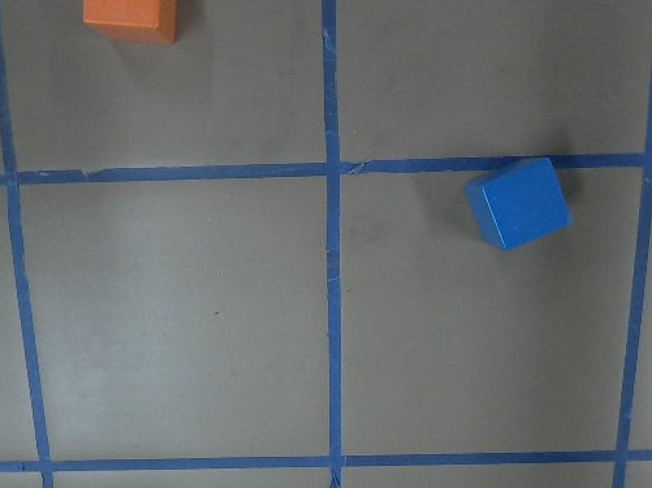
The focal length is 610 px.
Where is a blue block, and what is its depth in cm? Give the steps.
Pixel: (519, 204)
Endpoints: (505, 168), (532, 240)
Span in the image = sqrt((532 - 505)^2 + (240 - 168)^2) = 77 px
Real span ≈ 5.2 cm
Depth = focal length * real span / span in the image = 610 * 5.2 / 77 = 41.2 cm
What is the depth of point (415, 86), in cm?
44.3
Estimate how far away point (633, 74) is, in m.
0.438
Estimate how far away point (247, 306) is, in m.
0.480
